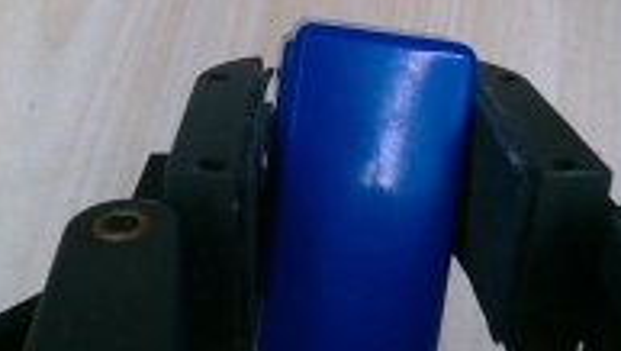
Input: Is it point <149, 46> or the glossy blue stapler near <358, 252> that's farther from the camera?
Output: Point <149, 46> sits farther back.
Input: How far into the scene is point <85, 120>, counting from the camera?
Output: Roughly 18 centimeters from the viewpoint.
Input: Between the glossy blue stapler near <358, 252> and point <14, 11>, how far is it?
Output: ~14 centimeters
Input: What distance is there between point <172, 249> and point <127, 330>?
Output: I'd say 1 centimeter.
